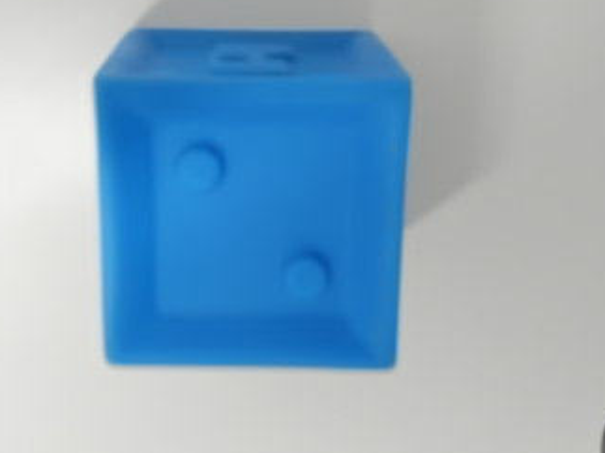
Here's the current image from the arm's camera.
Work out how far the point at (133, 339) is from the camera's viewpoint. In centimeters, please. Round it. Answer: 17 centimeters
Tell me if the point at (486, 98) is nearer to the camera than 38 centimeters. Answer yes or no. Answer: yes
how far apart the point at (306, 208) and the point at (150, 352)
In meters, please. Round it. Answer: 0.04 meters
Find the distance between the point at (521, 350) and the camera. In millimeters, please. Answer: 234 millimeters
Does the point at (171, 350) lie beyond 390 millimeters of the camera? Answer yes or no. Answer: no
